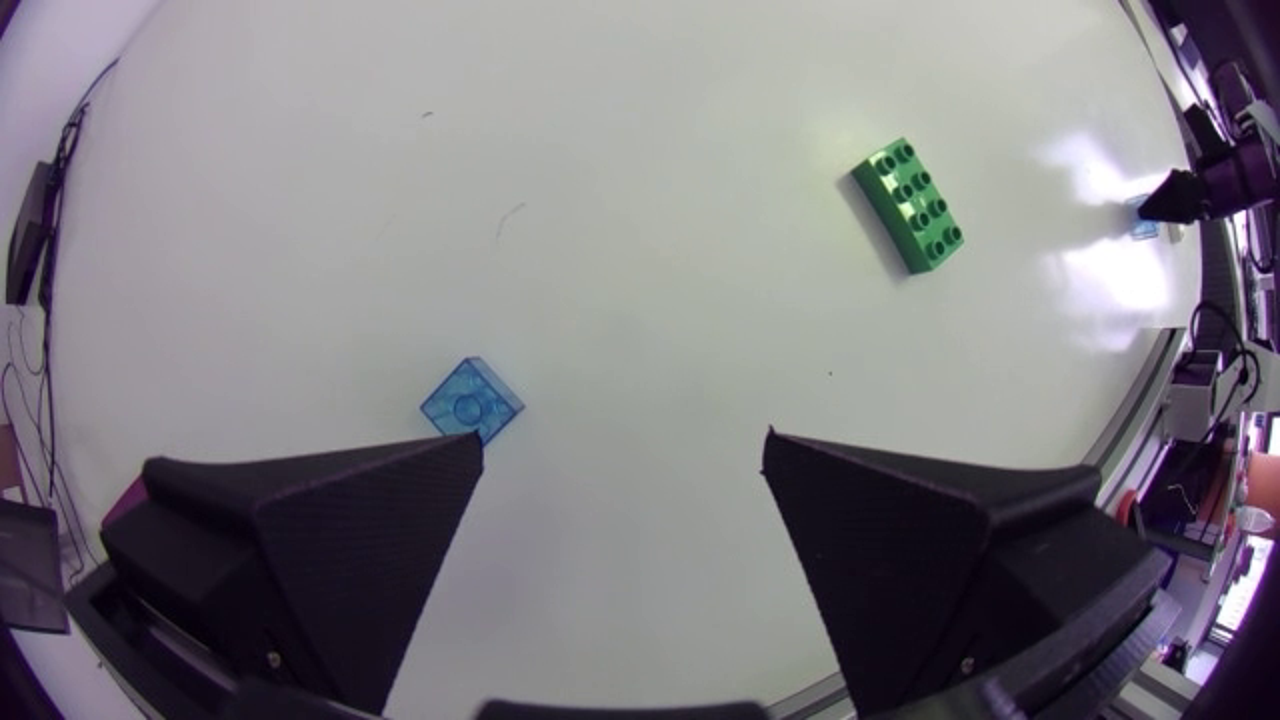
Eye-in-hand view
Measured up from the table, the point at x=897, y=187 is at 0.02 m.
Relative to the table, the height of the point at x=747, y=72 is 0.00 m.
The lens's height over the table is 0.20 m.
